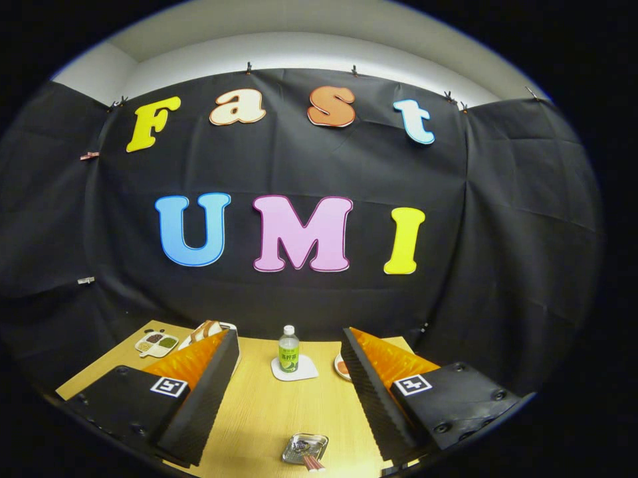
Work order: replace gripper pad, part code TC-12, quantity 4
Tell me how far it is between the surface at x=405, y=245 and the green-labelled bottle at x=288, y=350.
about 24.8 in
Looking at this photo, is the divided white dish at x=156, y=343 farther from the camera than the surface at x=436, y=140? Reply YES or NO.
NO
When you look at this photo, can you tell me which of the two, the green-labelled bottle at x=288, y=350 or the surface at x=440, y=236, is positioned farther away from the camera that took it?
the surface at x=440, y=236
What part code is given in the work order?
TC-12
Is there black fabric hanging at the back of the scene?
Yes, black fabric hangs across the back.
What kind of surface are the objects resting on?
They are on a light wooden table.
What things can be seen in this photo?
Colourful letters, black curtain, bottle, metal container, divided dish, gripper jaws
